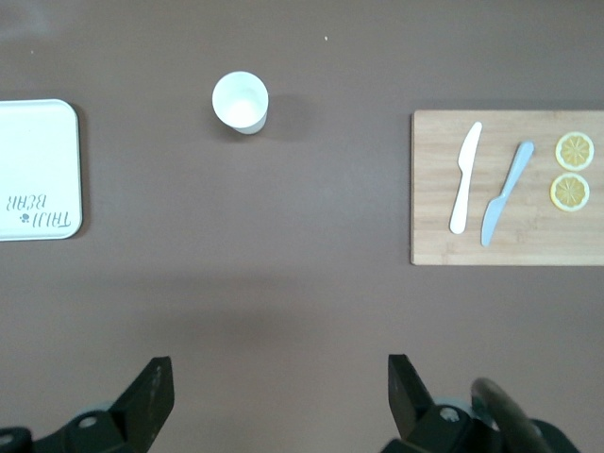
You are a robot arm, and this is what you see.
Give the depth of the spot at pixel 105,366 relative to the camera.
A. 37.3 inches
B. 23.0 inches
B
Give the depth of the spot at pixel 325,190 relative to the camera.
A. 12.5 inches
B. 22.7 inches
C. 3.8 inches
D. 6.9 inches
B
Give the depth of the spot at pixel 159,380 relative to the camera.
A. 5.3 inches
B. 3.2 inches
A
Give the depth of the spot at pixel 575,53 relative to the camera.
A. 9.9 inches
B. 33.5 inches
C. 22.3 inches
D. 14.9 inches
C
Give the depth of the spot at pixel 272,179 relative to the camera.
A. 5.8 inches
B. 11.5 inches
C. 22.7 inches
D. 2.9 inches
C
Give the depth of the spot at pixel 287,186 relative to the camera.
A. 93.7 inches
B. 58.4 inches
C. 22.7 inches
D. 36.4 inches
C
